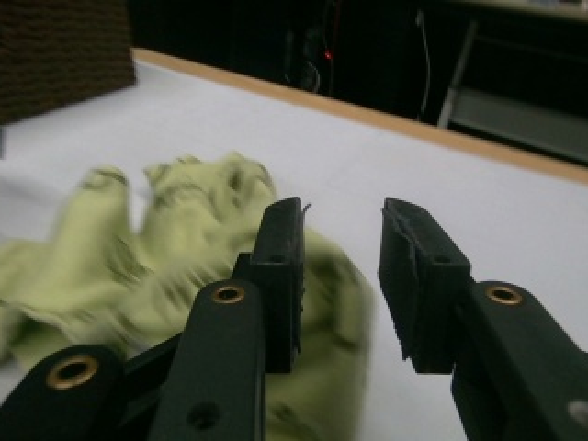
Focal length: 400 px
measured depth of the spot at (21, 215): 30.3 centimeters
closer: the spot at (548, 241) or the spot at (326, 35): the spot at (548, 241)
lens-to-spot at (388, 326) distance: 23.4 centimeters
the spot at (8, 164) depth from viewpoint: 35.8 centimeters
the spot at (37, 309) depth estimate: 18.7 centimeters
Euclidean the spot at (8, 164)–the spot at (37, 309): 23.5 centimeters
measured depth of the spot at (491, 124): 156.5 centimeters
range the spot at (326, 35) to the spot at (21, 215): 181.4 centimeters
